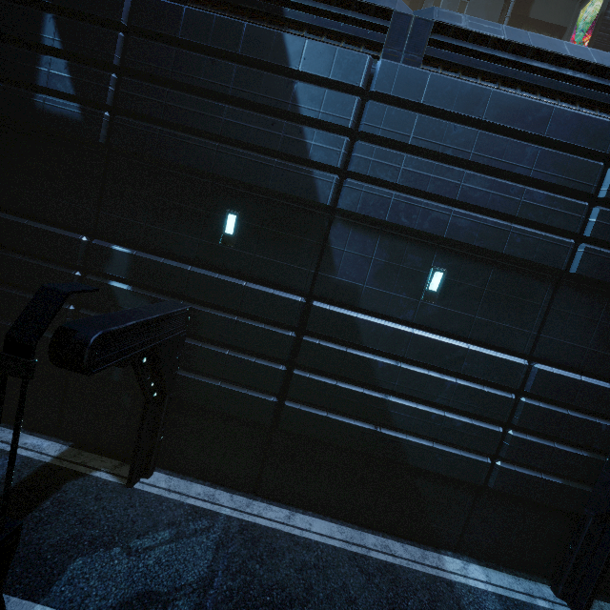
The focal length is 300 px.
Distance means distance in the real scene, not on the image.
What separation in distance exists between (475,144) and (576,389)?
22.0 ft

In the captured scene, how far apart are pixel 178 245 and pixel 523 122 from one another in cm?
897

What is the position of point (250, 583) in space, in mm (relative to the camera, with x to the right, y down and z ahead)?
(-1161, 5906, 6461)

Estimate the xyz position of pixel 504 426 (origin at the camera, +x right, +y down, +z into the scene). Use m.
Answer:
(5.43, 3.30, 8.29)

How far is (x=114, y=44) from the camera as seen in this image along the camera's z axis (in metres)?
7.39

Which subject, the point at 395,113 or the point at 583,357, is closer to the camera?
the point at 395,113

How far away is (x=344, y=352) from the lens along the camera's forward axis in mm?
8000

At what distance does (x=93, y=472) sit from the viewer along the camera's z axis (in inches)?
320

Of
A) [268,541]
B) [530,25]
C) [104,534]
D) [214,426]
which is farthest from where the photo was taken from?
[530,25]

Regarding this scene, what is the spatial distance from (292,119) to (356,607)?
11284 millimetres

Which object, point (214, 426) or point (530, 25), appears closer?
point (214, 426)

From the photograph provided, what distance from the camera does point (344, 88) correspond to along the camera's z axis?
24.1ft

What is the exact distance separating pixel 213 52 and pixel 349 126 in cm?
376

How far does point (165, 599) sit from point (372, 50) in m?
13.0

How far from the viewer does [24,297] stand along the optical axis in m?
8.23

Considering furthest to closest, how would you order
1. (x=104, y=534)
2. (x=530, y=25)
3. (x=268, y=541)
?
(x=530, y=25) > (x=268, y=541) > (x=104, y=534)

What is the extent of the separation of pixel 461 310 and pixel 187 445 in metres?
8.45

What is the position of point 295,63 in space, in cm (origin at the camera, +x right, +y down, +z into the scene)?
(-22, -575, 726)

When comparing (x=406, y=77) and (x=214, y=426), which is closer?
(x=406, y=77)

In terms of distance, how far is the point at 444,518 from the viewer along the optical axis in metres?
8.63

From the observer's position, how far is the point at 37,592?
5.37 metres

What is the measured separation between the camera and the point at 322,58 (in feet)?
23.7

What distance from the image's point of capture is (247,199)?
7879 millimetres
